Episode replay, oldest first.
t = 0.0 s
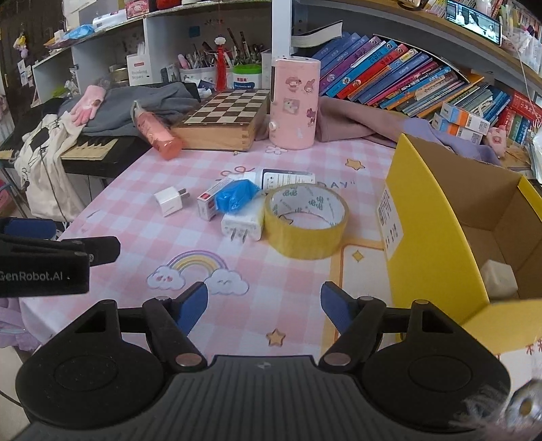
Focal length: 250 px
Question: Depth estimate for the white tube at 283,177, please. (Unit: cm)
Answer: 31.8

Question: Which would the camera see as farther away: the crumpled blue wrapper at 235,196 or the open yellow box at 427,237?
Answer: crumpled blue wrapper

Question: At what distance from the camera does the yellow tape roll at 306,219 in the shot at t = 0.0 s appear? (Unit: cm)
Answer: 30.7

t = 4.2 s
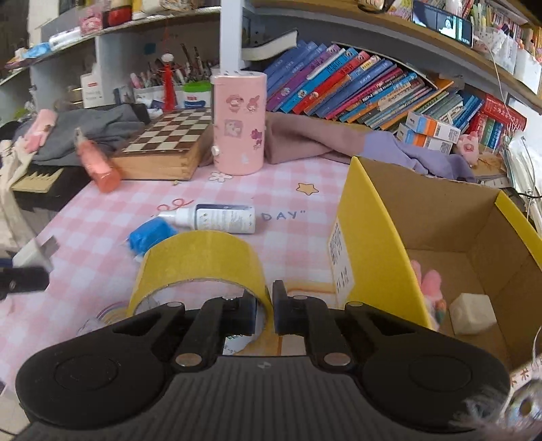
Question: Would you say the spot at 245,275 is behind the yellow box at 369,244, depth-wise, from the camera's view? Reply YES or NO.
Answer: NO

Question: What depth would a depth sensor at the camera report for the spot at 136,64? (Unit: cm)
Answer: 64.5

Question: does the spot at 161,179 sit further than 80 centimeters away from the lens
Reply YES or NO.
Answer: NO

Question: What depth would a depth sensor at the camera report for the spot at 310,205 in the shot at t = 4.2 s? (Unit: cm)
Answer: 35.8

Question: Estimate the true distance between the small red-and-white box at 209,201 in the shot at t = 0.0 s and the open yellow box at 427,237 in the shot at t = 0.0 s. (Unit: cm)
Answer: 22.9

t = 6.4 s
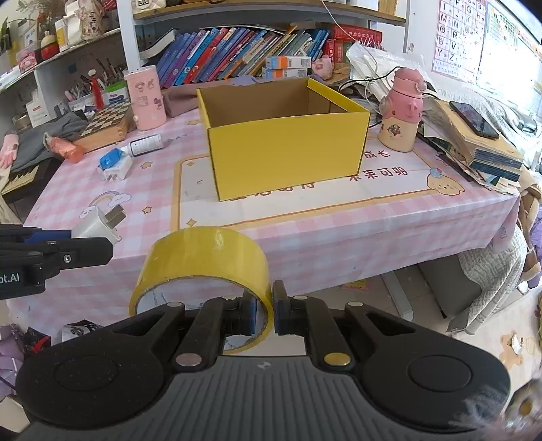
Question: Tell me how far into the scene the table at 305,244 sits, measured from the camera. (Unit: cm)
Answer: 33.6

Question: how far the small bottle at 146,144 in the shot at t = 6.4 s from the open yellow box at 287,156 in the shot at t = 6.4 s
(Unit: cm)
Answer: 31.0

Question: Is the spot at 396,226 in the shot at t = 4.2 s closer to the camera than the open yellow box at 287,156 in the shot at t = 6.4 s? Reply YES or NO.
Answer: YES

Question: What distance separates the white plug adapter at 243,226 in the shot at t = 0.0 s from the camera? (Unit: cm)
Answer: 27.1

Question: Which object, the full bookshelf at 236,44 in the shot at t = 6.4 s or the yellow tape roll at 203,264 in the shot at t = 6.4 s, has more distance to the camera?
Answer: full bookshelf

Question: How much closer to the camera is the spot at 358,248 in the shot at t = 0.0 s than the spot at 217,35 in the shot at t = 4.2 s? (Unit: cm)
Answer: 32.5

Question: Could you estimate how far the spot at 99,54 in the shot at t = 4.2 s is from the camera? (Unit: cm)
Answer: 47.5

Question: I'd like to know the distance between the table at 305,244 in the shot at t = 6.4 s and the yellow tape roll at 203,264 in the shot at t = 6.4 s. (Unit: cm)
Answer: 23.7

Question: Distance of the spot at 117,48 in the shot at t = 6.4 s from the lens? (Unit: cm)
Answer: 69.3

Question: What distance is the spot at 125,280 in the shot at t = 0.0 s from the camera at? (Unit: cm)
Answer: 23.7

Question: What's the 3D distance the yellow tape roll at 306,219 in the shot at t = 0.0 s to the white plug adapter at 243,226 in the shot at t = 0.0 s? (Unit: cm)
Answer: 8.3

